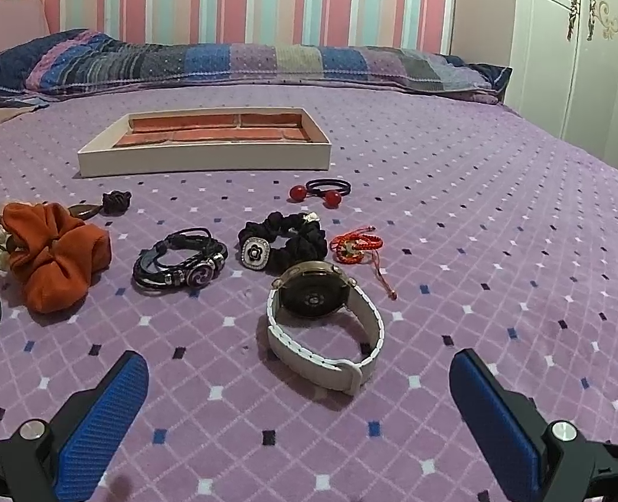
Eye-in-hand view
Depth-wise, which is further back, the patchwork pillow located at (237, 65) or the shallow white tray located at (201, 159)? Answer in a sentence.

Comparing how far the patchwork pillow located at (237, 65) and the shallow white tray located at (201, 159) are from the camera, the farther is the patchwork pillow.

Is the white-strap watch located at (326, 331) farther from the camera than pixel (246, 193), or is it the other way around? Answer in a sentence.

Ranking the white-strap watch located at (326, 331) and pixel (246, 193) by depth, the farther comes out as pixel (246, 193).

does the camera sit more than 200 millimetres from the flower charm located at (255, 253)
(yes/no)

Yes.

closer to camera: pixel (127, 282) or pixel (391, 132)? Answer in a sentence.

Checking pixel (127, 282) against pixel (391, 132), the one with less depth is pixel (127, 282).

